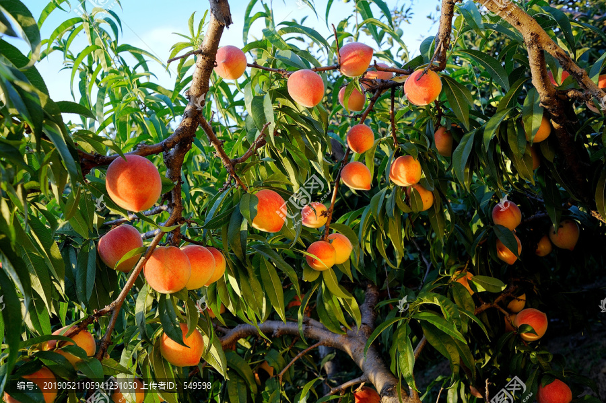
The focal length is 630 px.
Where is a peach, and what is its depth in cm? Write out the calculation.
Position in the image: (133, 183)
Edge pixels: (111, 163), (155, 203)
Apparent span = √((155 − 111)² + (203 − 163)²) = 59 px
Real span ≈ 7.9 cm
Distance = focal length × real span / apparent span = 630 × 7.9 / 59 = 84.4 cm
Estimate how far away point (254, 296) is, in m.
0.95
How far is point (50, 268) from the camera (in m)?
0.91
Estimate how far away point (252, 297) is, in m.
0.94
